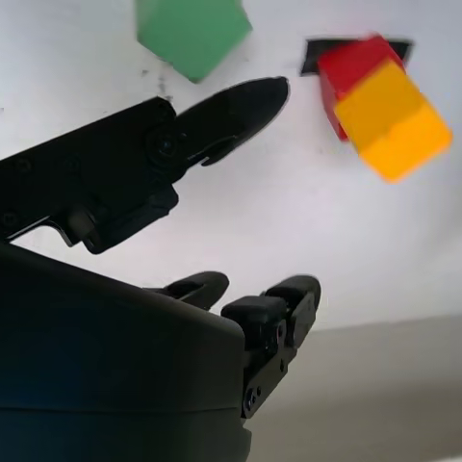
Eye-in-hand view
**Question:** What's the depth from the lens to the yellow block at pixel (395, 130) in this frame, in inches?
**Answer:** 8.7

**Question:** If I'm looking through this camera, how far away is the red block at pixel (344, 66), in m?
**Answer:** 0.267

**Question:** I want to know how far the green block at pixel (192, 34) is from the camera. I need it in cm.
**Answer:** 20.7

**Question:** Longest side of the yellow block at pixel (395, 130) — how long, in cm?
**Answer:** 6.6

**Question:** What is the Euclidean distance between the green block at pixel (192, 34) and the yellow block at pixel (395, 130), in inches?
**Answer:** 5.1

